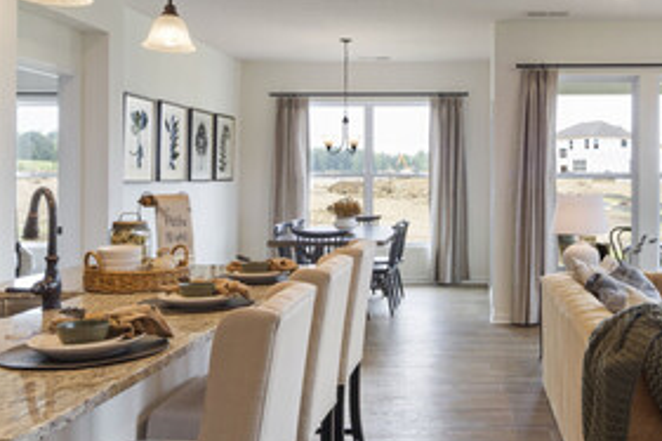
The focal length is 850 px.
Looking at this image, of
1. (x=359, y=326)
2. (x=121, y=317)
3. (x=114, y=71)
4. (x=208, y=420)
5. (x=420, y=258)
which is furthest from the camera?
(x=420, y=258)

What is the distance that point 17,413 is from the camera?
4.94 ft

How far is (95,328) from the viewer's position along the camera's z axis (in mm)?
1965

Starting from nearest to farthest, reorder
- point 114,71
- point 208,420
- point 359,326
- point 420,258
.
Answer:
point 208,420 → point 359,326 → point 114,71 → point 420,258

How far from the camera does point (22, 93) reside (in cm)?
939

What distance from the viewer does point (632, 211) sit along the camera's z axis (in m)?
7.43

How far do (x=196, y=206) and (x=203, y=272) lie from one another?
569cm

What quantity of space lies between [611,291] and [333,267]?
5.16 feet

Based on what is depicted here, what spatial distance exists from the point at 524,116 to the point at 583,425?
16.1 ft

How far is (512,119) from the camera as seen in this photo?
7.45 m

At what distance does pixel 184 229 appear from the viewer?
4502 mm

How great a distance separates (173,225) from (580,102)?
4583 mm

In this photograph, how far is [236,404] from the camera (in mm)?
1651

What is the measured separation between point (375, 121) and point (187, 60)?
2.61 metres

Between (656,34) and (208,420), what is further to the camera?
(656,34)

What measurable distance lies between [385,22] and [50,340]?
6.31 metres

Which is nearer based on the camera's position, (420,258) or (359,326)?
(359,326)

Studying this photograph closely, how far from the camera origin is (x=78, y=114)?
6886 millimetres

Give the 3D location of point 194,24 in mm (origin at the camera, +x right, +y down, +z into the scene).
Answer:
(-1211, -1807, 8430)

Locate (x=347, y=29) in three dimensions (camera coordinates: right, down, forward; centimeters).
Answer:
(19, -180, 827)

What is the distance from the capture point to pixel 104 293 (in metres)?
3.15

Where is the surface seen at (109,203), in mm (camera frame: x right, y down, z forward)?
(-1607, -110, 6851)
